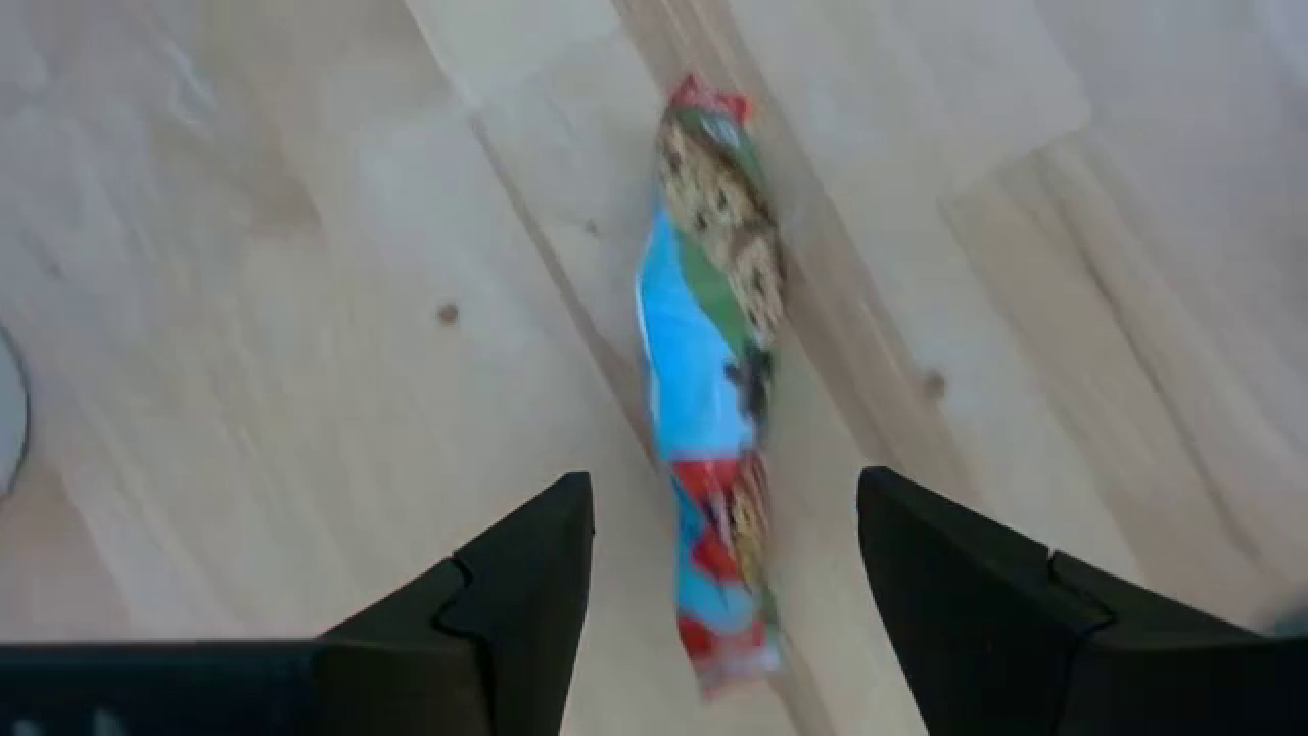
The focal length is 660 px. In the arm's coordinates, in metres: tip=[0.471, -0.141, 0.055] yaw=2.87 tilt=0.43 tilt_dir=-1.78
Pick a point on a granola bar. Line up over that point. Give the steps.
Granola bar: at (712, 379)
Spot straight below the gripper: (713, 479)
Gap right in the picture: about 0.000 m
Gap up in the picture: about 0.021 m
Picture right, in the arm's axes = (cos(yaw), sin(yaw)) = (cos(2.87), sin(2.87)) = (-0.963, 0.268)
Picture up, in the arm's axes = (-sin(yaw), cos(yaw)) = (-0.268, -0.963)
Move = gap right * picture right + gap up * picture up = 0.000 * (-0.963, 0.268) + 0.021 * (-0.268, -0.963) = (-0.006, -0.020) m
New position = tip + move = (0.471, -0.141) + (-0.006, -0.020) = (0.465, -0.161) m
Length of the move = sqrt((-0.006)^2 + (-0.020)^2) = 0.021 m
Already lined up (within 0.02 m)? 0.021 >= 0.02, so no
